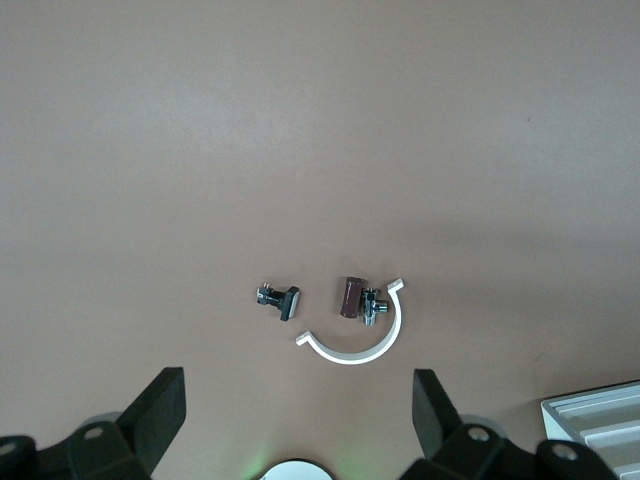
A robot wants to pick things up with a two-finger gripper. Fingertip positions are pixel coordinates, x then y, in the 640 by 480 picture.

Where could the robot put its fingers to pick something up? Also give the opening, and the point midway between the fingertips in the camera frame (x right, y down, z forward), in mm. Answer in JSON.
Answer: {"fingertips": [[339, 291], [388, 312]], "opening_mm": 88, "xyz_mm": [66, 94, 630]}

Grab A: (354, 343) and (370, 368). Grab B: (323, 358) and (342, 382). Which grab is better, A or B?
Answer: A

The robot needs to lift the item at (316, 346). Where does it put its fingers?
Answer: [[357, 342], [372, 368]]

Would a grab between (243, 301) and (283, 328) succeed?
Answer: No

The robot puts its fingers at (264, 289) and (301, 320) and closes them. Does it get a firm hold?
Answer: No

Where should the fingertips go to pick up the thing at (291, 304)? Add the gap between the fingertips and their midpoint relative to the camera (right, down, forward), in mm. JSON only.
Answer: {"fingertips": [[252, 299], [304, 301]], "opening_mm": 85, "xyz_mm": [-73, 91, 634]}

